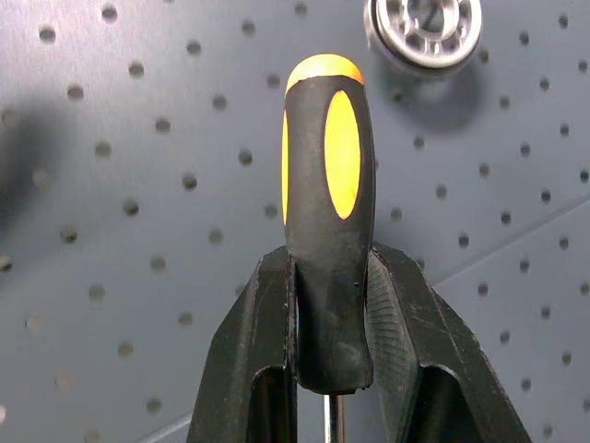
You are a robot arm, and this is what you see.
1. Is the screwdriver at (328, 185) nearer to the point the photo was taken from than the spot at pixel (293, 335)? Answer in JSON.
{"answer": false}
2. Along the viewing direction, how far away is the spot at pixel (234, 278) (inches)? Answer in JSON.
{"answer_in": 5.6}
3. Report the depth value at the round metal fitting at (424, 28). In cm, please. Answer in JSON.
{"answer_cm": 14.5}
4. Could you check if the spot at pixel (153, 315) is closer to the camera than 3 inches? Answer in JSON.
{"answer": false}
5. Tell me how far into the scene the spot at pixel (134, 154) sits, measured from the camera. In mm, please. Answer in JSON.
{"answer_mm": 138}
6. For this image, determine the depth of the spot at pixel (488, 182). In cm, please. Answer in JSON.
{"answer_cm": 16.4}
